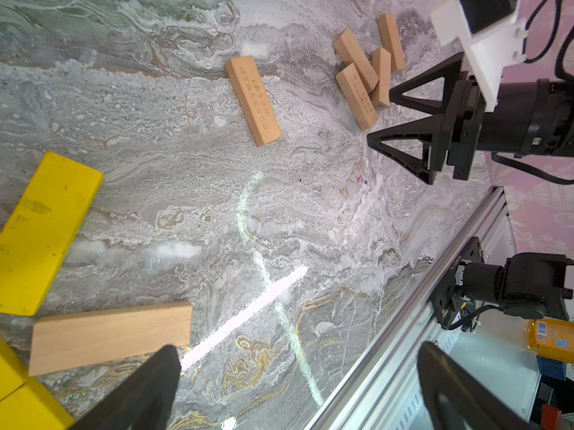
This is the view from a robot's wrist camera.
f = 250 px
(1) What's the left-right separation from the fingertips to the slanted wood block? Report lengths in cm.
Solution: 12.7 cm left
